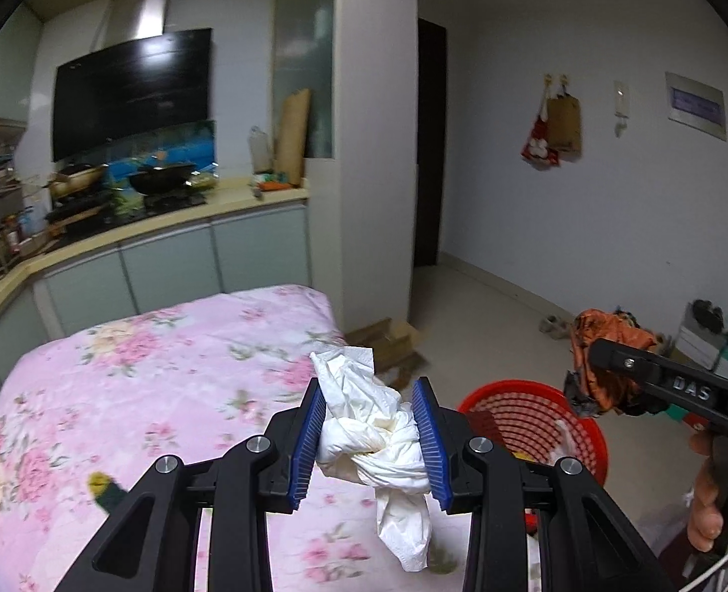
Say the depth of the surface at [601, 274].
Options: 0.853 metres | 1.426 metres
1.426 metres

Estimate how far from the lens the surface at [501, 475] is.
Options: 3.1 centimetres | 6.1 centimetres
6.1 centimetres

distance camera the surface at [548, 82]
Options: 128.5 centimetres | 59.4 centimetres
128.5 centimetres

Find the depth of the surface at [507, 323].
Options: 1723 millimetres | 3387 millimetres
1723 millimetres

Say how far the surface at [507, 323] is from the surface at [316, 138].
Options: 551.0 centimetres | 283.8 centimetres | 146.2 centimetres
146.2 centimetres

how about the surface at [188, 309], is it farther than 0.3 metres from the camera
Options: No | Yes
Yes

